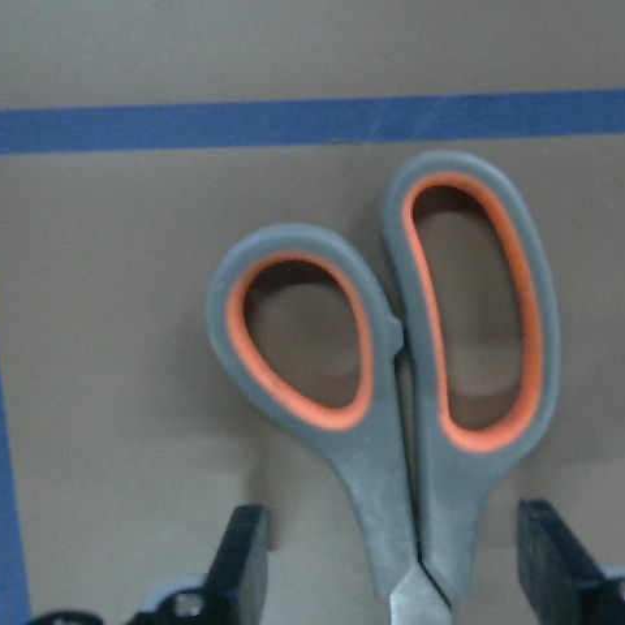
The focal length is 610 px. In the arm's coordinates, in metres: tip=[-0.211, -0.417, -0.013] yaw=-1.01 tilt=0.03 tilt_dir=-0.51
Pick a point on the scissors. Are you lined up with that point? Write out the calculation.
Scissors: pixel (422, 559)
Where the gripper would land: (390, 532)
Offset right in the image ≈ 0.006 m
Offset up in the image ≈ 0.000 m
Image right, in the arm's axes = (cos(yaw), sin(yaw)) = (cos(-1.01), sin(-1.01)) = (0.532, -0.847)
Image up, in the arm's axes = (-sin(yaw), cos(yaw)) = (0.847, 0.532)
Move = offset right * image right + offset up * image up = 0.006 * (0.532, -0.847) + 0.000 * (0.847, 0.532) = (0.003, -0.005) m
New position = tip + move = (-0.211, -0.417) + (0.003, -0.005) = (-0.208, -0.422) m
Distance to move = sqrt(0.003^2 + (-0.005)^2) = 0.006 m
Lined up (within 0.02 m)? 0.006 < 0.02, so yes
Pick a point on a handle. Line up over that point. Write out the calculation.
Handle: pixel (462, 461)
Where the gripper would land: (390, 532)
Offset right in the image ≈ 0.015 m
Offset up in the image ≈ 0.025 m
Image right, in the arm's axes = (cos(yaw), sin(yaw)) = (cos(-1.01), sin(-1.01)) = (0.532, -0.847)
Image up, in the arm's axes = (-sin(yaw), cos(yaw)) = (0.847, 0.532)
Move = offset right * image right + offset up * image up = 0.015 * (0.532, -0.847) + 0.025 * (0.847, 0.532) = (0.029, 0.001) m
New position = tip + move = (-0.211, -0.417) + (0.029, 0.001) = (-0.182, -0.416) m
Distance to move = sqrt(0.029^2 + 0.001^2) = 0.029 m
Lined up before the move (within 0.02 m)? 0.029 >= 0.02, so no
